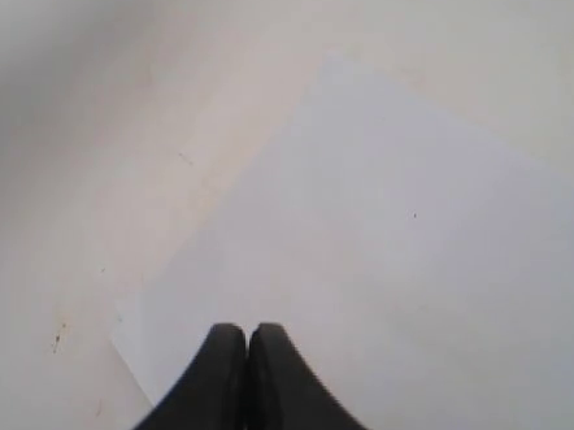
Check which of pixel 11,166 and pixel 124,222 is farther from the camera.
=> Pixel 11,166
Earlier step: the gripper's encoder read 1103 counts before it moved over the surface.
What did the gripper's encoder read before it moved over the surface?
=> It read 1103 counts.
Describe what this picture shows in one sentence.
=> A plain white sheet lies on a pale surface dotted with a few small dark specks, with the dark tips of a gripper at the bottom edge.
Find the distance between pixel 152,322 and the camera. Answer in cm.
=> 40.5 centimetres
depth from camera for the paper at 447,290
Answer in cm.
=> 31.6 centimetres
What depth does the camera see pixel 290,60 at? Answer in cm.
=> 44.7 centimetres
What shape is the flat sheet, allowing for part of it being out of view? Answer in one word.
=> Rectangular
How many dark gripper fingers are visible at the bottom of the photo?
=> There are two dark gripper fingers.
